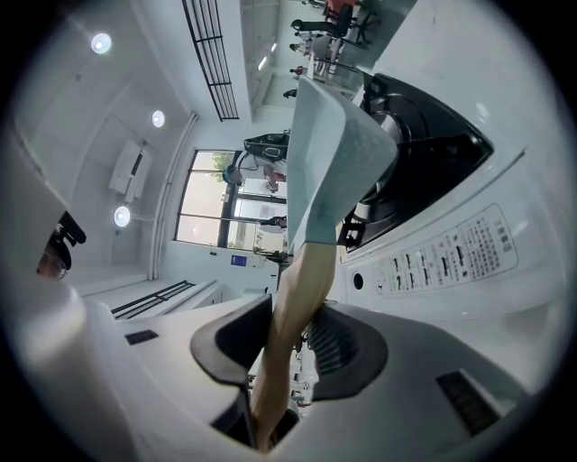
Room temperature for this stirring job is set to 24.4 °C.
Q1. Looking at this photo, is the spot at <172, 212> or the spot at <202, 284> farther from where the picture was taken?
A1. The spot at <172, 212>.

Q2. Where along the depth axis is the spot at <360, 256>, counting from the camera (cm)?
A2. 18 centimeters.

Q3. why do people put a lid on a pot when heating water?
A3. A lid traps heat and steam, so the water boils faster.

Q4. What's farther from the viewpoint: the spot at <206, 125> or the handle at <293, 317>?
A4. The spot at <206, 125>.

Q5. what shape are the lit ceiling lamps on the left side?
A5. The lit ceiling lamps look round.

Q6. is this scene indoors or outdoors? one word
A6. Indoors

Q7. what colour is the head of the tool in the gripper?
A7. pale blue-green

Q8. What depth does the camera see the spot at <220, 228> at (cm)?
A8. 391 centimeters.

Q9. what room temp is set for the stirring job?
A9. The room temperature is set to 24.4 °C.

